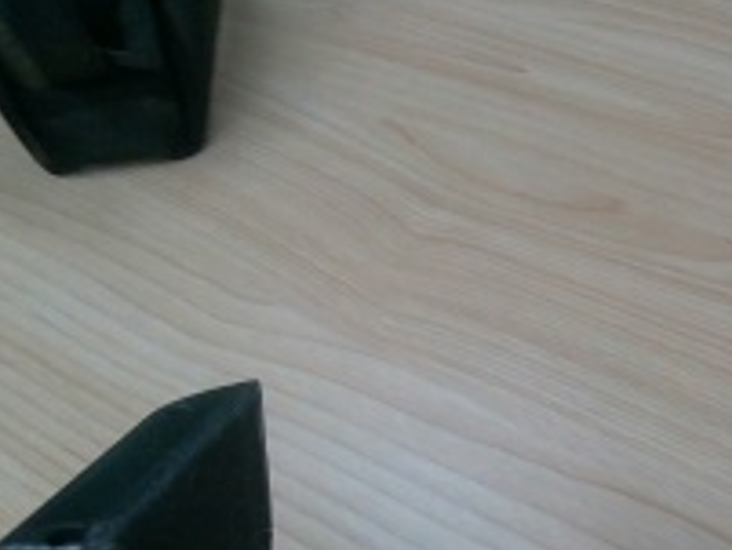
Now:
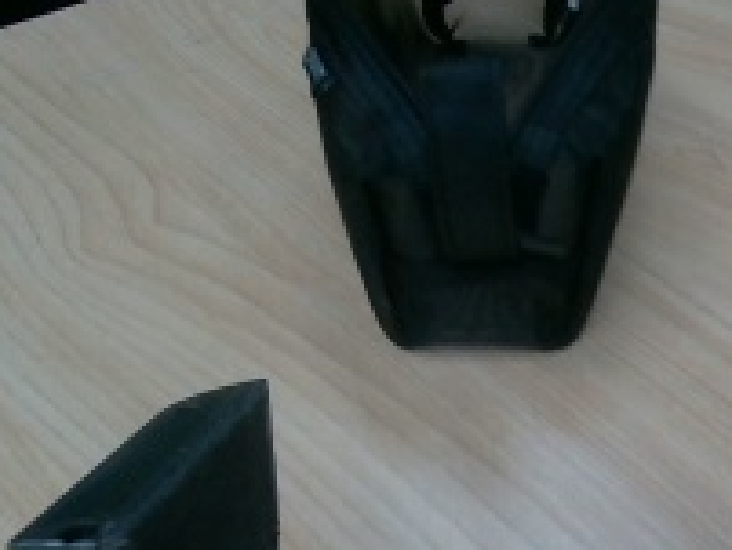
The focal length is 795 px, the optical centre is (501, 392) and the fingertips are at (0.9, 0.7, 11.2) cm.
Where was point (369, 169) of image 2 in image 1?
out of view
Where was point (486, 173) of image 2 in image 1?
out of view
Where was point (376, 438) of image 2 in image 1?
[32, 236]
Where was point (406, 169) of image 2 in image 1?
out of view
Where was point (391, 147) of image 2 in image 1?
out of view
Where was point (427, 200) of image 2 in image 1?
[16, 27]
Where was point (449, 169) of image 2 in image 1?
out of view
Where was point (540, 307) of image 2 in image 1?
[160, 121]
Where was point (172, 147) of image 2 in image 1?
out of view
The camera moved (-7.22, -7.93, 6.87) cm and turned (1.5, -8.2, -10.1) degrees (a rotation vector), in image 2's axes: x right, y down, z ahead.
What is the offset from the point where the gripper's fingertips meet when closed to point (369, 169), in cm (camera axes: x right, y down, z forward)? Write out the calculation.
Same point in image 1: out of view, so can't triangulate
Depth by eye ~ 18.9 cm
Right of the camera = (x - centre x) * depth / focal length = (369 - 501) * 18.9 / 795 = -3.1 cm
Down from the camera = (y - centre y) * depth / focal length = (169 - 392) * 18.9 / 795 = -5.3 cm
From the fingertips = (right, down, depth) - fingertips = (-3.1, -5.3, 18.9) - (0.9, 0.7, 11.2) = (-4.0, -6.0, 7.7) cm
Between the fingers? no
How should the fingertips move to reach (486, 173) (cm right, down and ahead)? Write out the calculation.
Same point in image 1: out of view, so can't triangulate
Depth by eye ~ 18.3 cm
Right of the camera = (x - centre x) * depth / focal length = (486 - 501) * 18.3 / 795 = -0.3 cm
Down from the camera = (y - centre y) * depth / focal length = (173 - 392) * 18.3 / 795 = -5.0 cm
From the fingertips = (right, down, depth) - fingertips = (-0.3, -5.0, 18.3) - (0.9, 0.7, 11.2) = (-1.2, -5.7, 7.1) cm
Between the fingers? no
